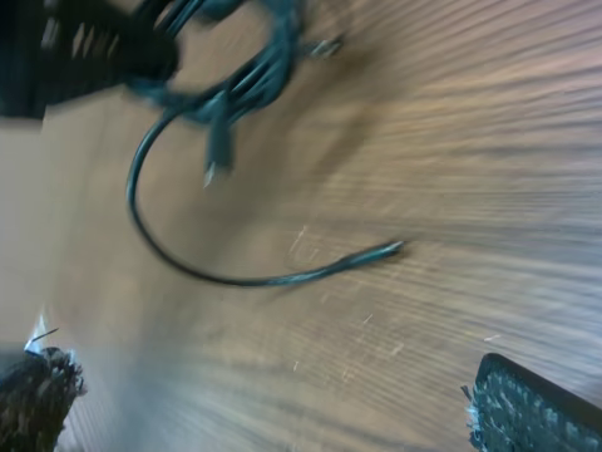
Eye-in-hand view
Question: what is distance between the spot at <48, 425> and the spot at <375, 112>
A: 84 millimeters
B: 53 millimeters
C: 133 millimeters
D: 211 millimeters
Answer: D: 211 millimeters

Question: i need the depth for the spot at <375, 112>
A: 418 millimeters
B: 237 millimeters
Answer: B: 237 millimeters

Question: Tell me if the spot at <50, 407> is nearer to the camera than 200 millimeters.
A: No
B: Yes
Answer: B: Yes

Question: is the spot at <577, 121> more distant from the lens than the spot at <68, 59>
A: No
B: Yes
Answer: A: No

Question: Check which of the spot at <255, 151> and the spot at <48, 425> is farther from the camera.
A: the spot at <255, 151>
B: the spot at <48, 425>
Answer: A: the spot at <255, 151>

